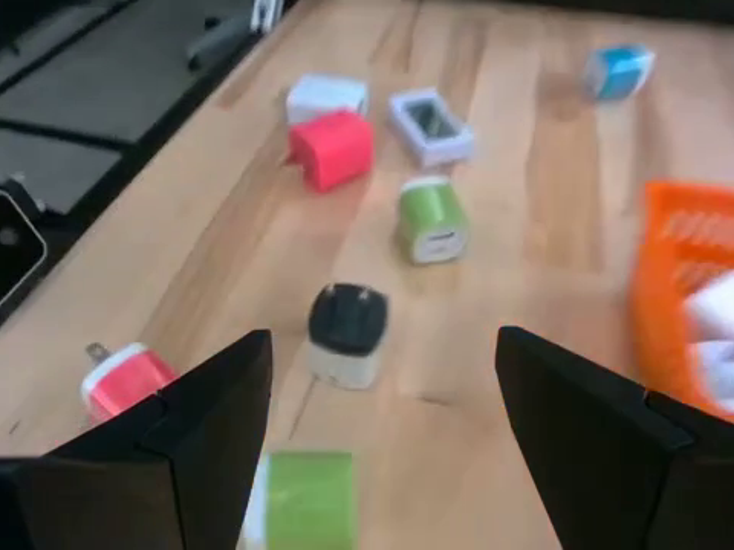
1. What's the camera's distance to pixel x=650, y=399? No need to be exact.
Approximately 7 centimeters.
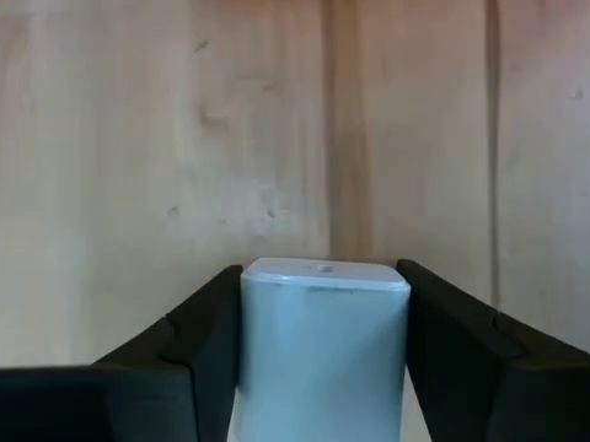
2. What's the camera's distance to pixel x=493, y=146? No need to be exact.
Approximately 11 centimeters.
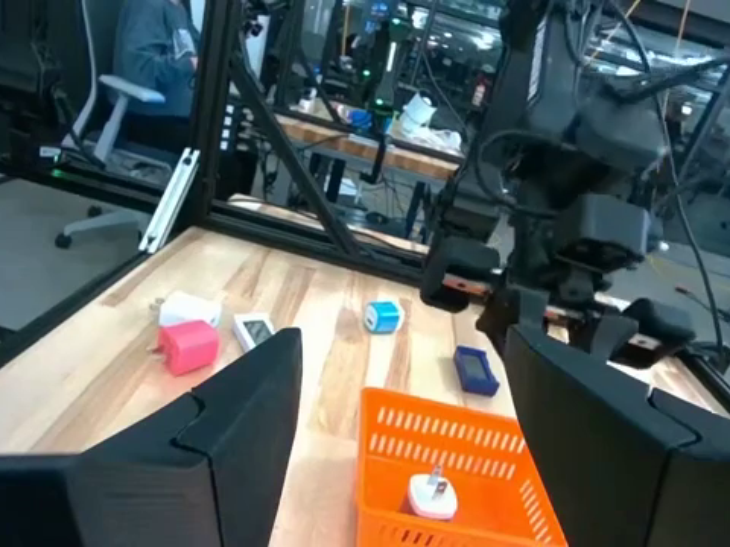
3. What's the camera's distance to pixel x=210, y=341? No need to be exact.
Approximately 42 centimeters.
